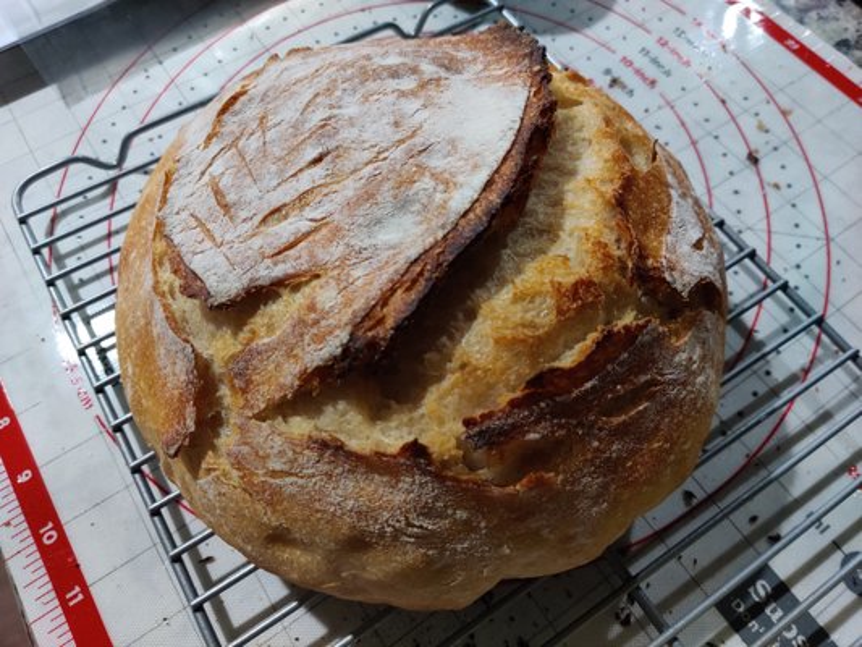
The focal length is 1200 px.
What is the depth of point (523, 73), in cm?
48.1
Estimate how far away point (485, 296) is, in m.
0.447
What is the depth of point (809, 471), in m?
0.557
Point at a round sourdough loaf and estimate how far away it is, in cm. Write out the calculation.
Location: (422, 319)
Edge pixels: (122, 295), (718, 343)
Apparent span = sqrt((718 - 122)**2 + (343 - 295)**2) = 598 px
Actual span ~ 22.5 cm
Depth = focal length * actual span / apparent span = 1200 * 22.5 / 598 = 45.2 cm
